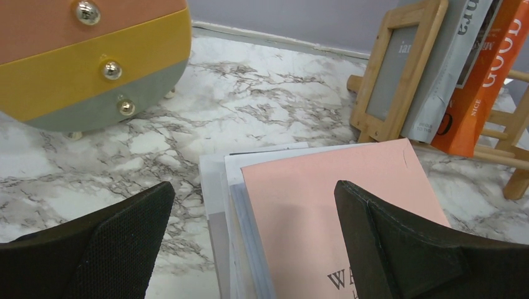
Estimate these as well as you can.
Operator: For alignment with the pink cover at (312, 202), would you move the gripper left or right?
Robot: right
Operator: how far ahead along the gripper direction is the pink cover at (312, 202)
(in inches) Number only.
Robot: 0.6
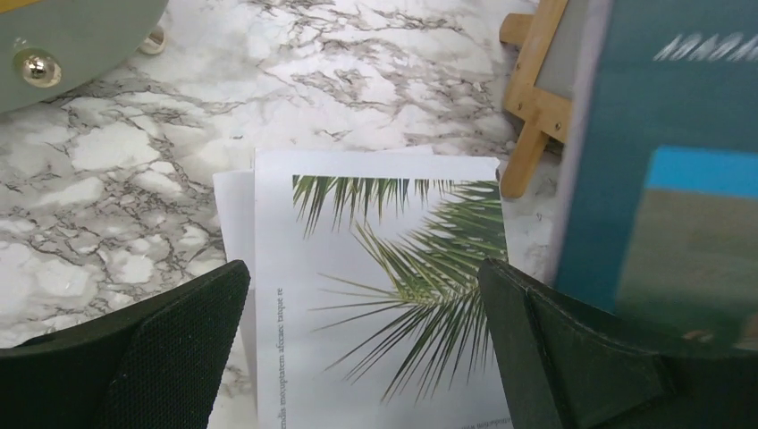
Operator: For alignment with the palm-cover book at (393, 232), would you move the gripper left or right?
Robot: right
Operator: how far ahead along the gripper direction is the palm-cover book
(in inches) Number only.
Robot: 3.0
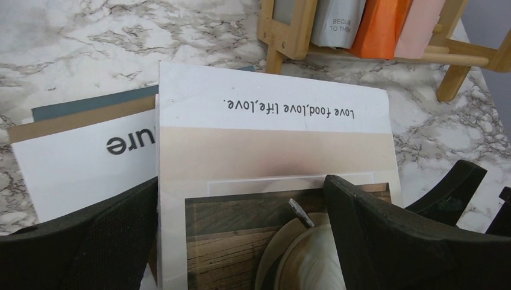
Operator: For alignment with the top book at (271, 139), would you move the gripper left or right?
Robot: right
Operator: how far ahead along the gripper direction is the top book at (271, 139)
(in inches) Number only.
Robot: 0.6
